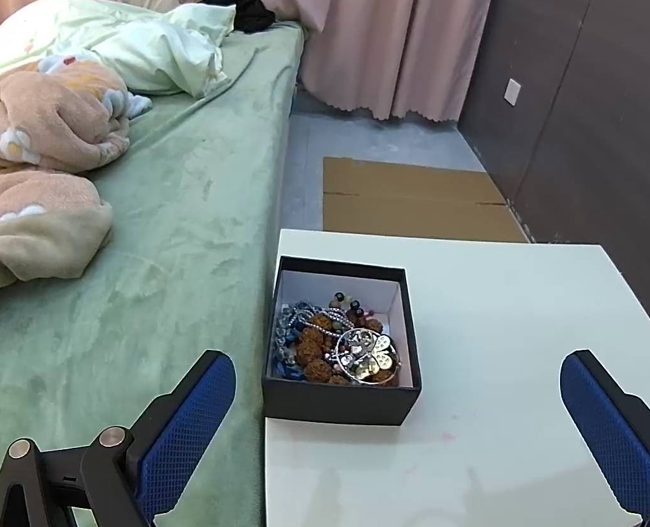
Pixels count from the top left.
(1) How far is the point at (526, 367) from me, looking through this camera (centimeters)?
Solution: around 31.5 centimeters
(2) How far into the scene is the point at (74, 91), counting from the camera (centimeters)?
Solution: around 38.7 centimeters
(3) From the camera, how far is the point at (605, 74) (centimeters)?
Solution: around 74.9 centimeters
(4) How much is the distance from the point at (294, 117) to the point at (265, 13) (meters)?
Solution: around 0.564 meters
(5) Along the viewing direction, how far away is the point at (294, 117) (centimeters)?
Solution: around 167.9 centimeters
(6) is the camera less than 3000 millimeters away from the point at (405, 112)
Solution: yes
